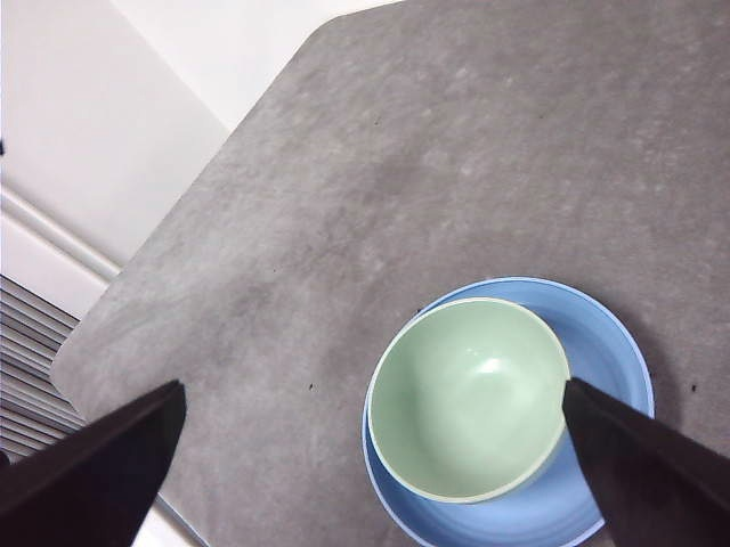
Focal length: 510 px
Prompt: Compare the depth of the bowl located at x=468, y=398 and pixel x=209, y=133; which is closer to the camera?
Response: bowl located at x=468, y=398

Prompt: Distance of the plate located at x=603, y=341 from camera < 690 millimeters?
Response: Yes

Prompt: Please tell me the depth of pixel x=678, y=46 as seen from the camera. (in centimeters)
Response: 48

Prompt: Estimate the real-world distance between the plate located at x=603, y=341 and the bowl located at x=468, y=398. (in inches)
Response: 4

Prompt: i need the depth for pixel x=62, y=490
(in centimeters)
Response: 8

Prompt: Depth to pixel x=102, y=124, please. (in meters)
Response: 1.27

